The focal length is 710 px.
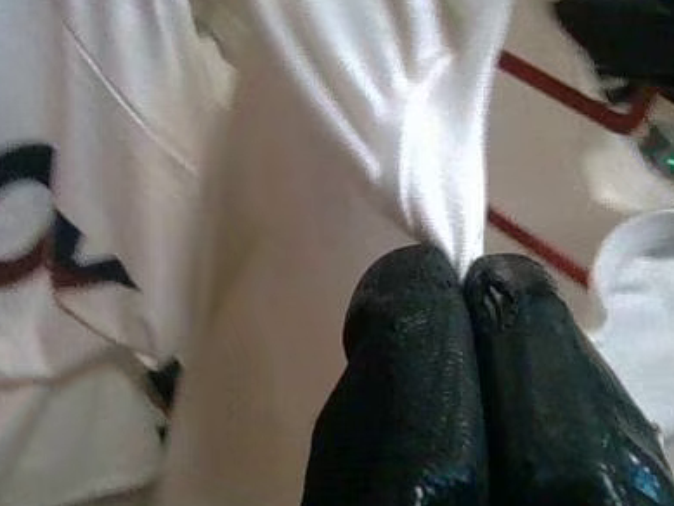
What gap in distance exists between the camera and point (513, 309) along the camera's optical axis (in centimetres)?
7.5

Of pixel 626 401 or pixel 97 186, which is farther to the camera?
pixel 97 186

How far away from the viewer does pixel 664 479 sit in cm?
6.1

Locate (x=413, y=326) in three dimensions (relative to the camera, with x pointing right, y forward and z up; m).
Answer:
(0.008, 0.070, -0.007)

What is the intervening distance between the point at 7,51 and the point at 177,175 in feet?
0.344

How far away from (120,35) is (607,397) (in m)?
0.335

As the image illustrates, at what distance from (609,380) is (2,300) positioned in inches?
18.79

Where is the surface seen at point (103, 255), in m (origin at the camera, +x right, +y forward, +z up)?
(-0.141, 0.441, -0.001)

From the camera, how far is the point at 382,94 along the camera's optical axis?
127mm

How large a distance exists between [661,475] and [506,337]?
1.9cm

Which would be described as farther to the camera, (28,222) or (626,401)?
(28,222)

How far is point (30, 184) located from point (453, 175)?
0.372 m

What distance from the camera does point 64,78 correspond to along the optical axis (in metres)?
0.373

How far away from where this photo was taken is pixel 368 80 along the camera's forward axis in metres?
0.130

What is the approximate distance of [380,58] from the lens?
134 millimetres

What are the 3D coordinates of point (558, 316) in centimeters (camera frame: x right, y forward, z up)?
(2.4, 7.5, -0.7)

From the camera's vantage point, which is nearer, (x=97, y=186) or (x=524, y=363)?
(x=524, y=363)

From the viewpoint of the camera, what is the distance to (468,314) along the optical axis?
7.8 centimetres

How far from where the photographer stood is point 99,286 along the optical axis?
18.09 inches

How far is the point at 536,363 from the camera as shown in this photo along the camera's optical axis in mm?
68
